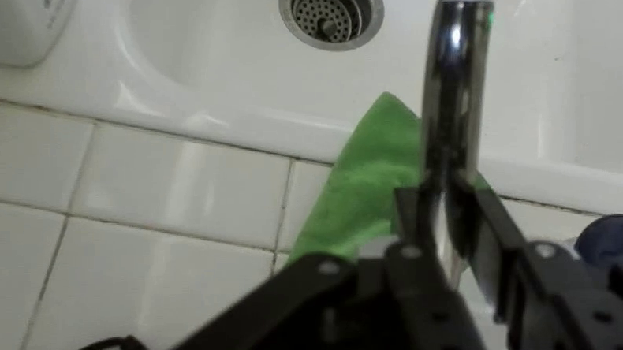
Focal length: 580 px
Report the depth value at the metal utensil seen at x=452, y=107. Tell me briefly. The z-distance from the camera to the metal utensil seen at x=452, y=107 is 16.6 cm.
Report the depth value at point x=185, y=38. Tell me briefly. The z-distance from the camera to point x=185, y=38 is 55.7 cm.
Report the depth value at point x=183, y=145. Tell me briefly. The z-distance from the camera to point x=183, y=145 is 33.6 cm.
